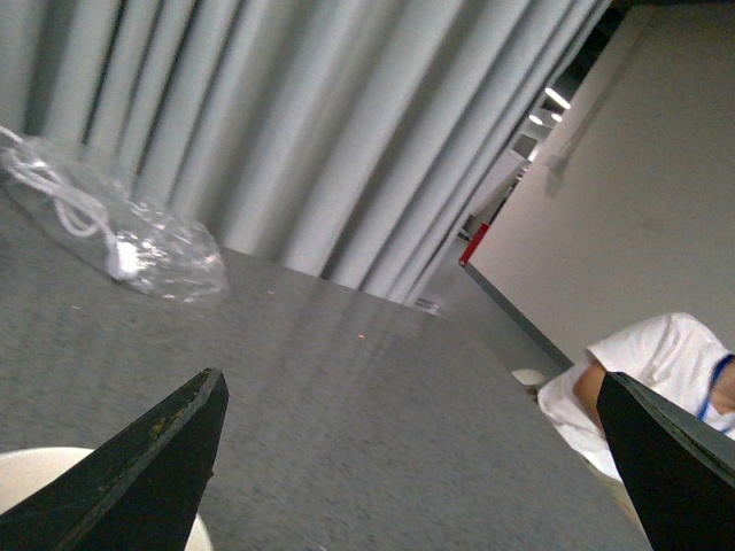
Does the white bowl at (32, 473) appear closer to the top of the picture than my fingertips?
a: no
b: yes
a: no
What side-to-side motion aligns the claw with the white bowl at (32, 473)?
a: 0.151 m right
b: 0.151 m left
b: 0.151 m left
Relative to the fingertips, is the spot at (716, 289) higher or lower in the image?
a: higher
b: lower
a: higher
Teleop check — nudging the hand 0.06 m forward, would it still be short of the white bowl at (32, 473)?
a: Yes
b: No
b: No
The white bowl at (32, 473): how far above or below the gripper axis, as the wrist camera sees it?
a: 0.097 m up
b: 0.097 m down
b: 0.097 m down
